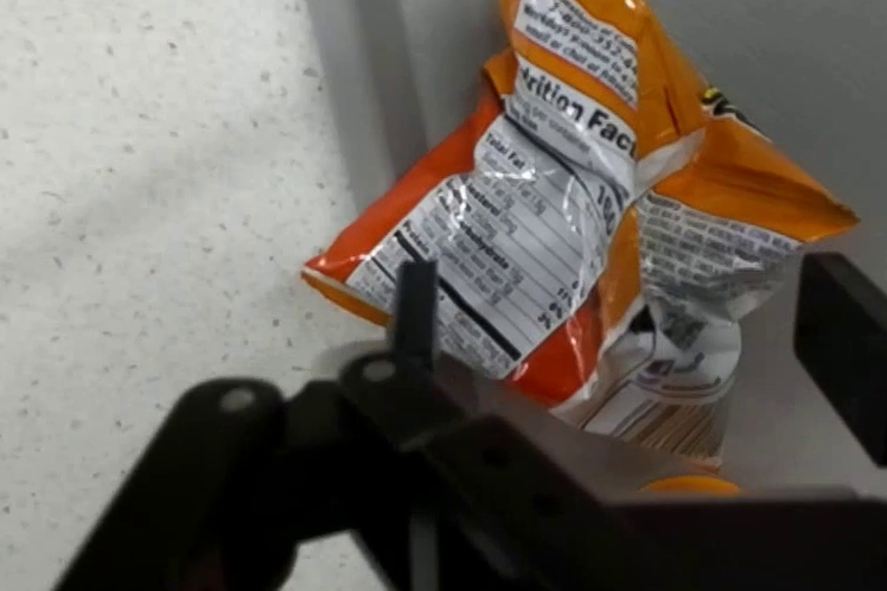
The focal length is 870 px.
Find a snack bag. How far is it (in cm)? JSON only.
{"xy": [608, 209], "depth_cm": 18.1}
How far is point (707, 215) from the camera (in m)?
0.19
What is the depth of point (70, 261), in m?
0.25
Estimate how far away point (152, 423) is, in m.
0.26
